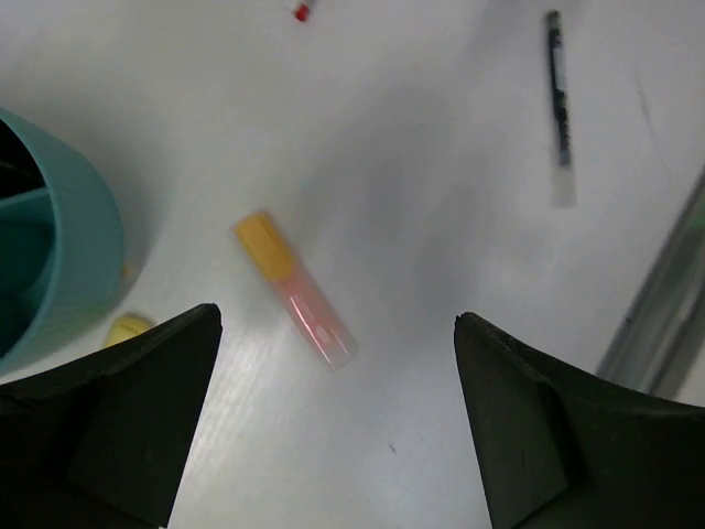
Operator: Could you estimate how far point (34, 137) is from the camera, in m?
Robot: 0.199 m
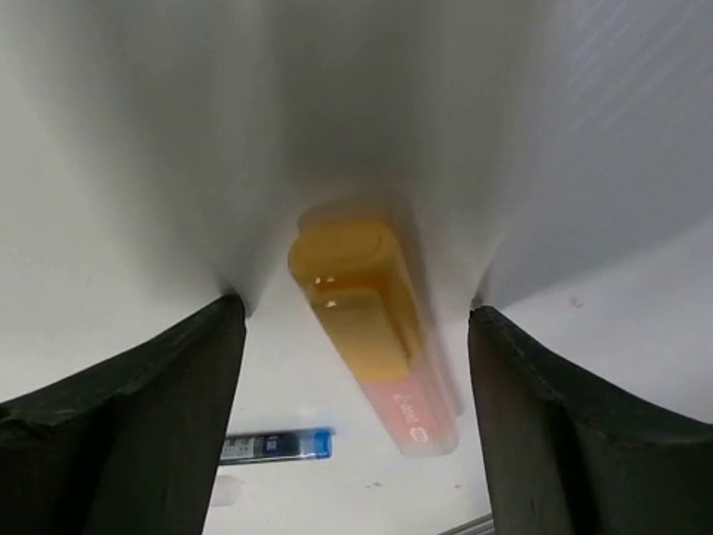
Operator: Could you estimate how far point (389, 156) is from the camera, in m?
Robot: 0.109 m
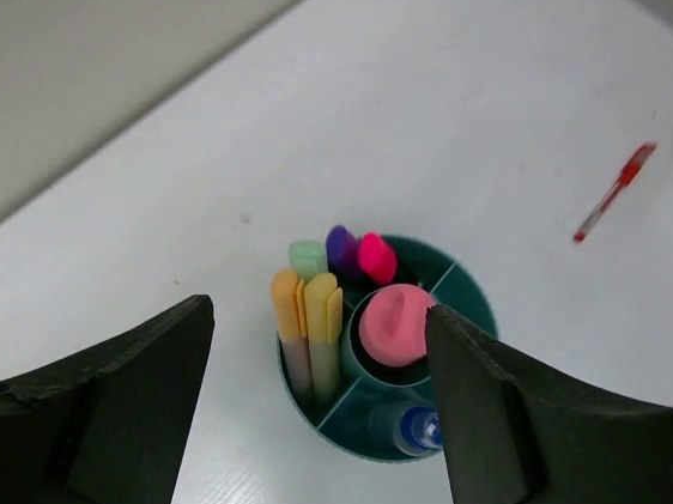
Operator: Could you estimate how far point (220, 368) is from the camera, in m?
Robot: 0.381 m
